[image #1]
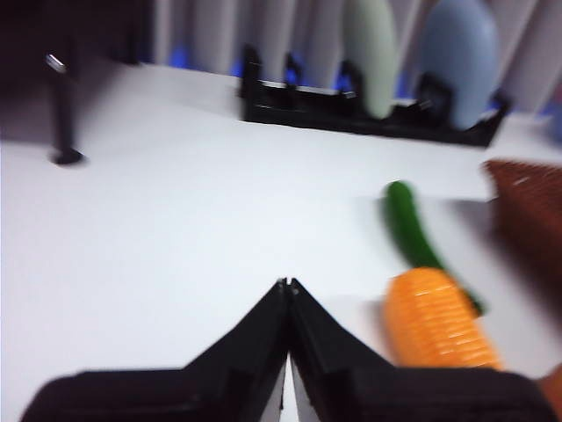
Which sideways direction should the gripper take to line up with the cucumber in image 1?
right
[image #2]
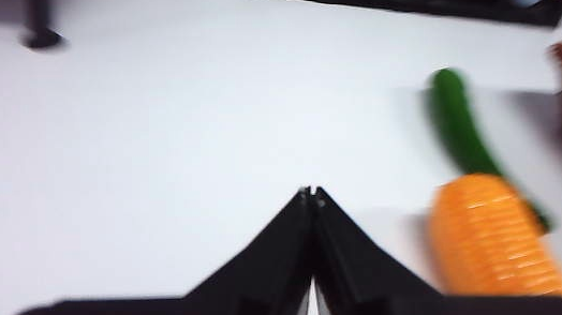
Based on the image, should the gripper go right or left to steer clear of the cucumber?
left
